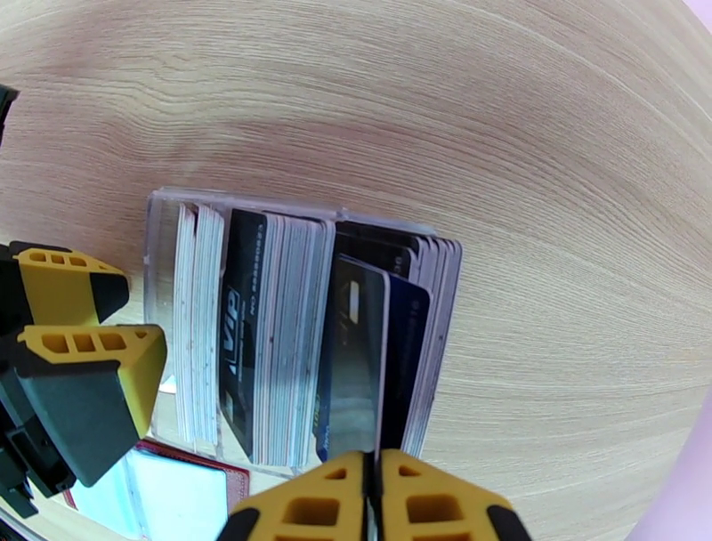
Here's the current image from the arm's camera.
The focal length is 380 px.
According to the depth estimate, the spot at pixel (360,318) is 92 millimeters from the camera.
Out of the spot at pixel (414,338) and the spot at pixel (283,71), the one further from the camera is the spot at pixel (283,71).
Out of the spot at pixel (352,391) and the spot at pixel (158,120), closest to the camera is the spot at pixel (352,391).
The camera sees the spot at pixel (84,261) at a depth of 138 millimeters.
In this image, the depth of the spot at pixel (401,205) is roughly 174 millimeters.
